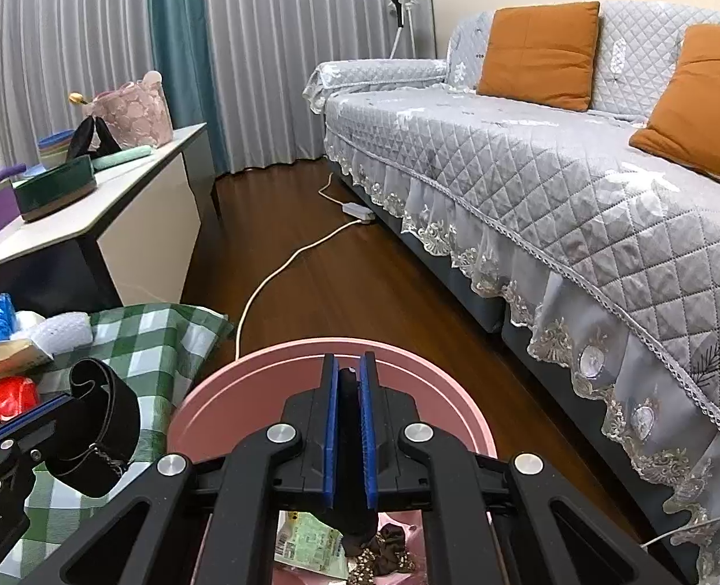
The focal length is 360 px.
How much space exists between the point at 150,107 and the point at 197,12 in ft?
4.568

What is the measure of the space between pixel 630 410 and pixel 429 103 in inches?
34.71

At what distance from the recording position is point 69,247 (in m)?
0.270

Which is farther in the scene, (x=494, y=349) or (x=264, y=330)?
(x=264, y=330)

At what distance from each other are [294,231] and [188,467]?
1201mm

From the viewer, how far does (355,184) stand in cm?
118.8

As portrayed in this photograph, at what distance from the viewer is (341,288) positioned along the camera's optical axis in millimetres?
897

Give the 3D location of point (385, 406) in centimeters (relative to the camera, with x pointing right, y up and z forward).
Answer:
(0.7, -3.0, 8.9)

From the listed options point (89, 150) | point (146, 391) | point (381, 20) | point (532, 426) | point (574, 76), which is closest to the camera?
point (146, 391)

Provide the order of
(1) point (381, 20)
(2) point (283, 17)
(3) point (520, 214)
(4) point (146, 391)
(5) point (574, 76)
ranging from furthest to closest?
(1) point (381, 20) > (2) point (283, 17) > (5) point (574, 76) > (3) point (520, 214) > (4) point (146, 391)

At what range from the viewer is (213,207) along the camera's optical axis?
134.0 centimetres

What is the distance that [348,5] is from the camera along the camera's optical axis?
1.628 meters

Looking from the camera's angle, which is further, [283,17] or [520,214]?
[283,17]

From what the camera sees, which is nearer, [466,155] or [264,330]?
[466,155]

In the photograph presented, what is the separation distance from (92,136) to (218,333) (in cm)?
59.8

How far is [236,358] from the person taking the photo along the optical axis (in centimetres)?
69.9

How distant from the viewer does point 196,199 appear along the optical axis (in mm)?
883

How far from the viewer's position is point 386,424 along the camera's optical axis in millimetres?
81

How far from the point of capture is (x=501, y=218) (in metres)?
0.492

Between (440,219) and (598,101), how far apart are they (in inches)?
28.29

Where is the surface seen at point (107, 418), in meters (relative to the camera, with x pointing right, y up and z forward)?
(-0.108, -0.056, 0.118)

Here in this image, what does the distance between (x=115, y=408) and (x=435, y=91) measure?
153.1cm

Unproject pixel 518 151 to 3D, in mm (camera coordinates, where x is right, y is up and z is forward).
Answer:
(218, 190, 423)
